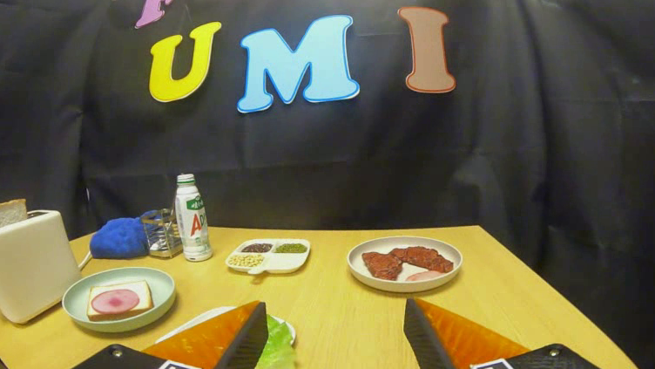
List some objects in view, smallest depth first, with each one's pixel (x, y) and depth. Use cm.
1. brown meat slice: [383, 266]; 46.9 cm
2. white plate: [358, 269]; 47.9 cm
3. brown meat slice: [428, 258]; 48.7 cm
4. blue cloth: [122, 238]; 50.8 cm
5. white divided dish: [273, 263]; 51.3 cm
6. white bottle: [190, 212]; 52.5 cm
7. blue letter M: [321, 50]; 69.5 cm

